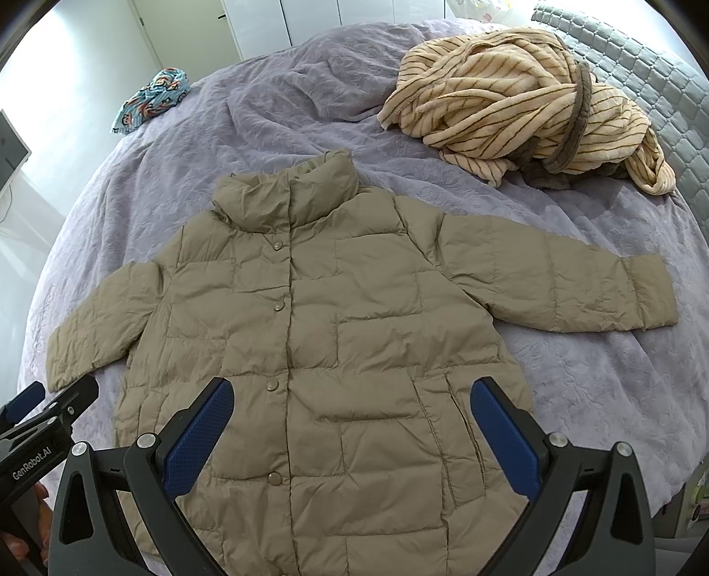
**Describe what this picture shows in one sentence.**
A tan puffer jacket is spread out on a bed with a fuzzy grey cover, with a bundled striped cloth and a small patterned cloth behind it and two black gripper jaws with blue pads in the foreground.

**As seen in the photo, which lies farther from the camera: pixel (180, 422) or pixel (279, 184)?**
Pixel (279, 184).

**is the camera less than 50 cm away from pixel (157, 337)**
Yes.

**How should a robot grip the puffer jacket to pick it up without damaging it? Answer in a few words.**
Gently pinch a fold of fabric.

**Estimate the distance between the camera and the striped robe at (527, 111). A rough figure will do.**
Approx. 31 cm.

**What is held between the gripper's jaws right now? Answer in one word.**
Nothing

